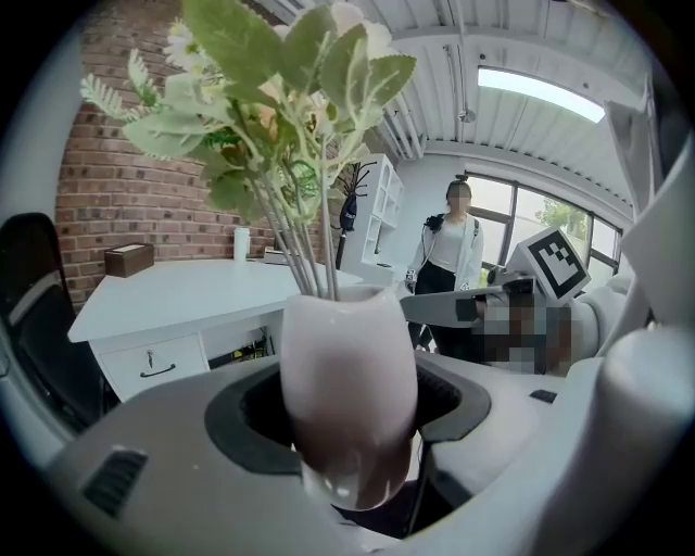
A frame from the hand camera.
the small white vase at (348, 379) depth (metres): 0.07
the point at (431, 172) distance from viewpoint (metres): 2.23
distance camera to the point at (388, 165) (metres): 1.57
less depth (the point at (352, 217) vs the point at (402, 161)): point at (352, 217)
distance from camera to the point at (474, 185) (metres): 2.14
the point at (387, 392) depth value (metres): 0.07
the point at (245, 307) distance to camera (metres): 0.44
